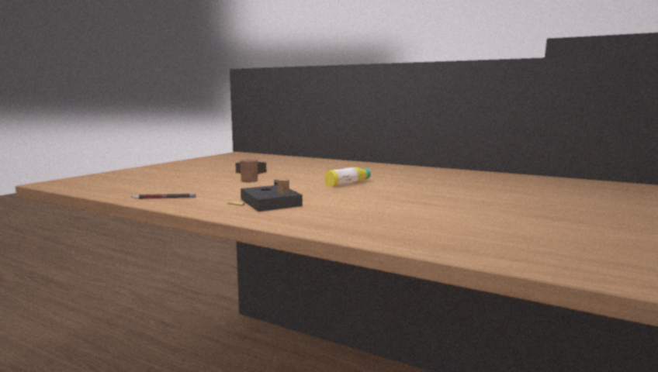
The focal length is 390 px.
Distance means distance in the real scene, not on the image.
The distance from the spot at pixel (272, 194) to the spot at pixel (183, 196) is 0.22 meters.
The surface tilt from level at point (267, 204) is 90°.
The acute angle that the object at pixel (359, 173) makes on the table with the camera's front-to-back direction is 50°.
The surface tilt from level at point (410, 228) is 0°.
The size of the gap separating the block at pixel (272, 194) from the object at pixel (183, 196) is 0.10 meters.
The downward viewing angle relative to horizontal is 12°.
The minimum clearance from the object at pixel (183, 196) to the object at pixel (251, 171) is 0.19 meters.
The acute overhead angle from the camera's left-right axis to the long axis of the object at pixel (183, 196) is 9°.
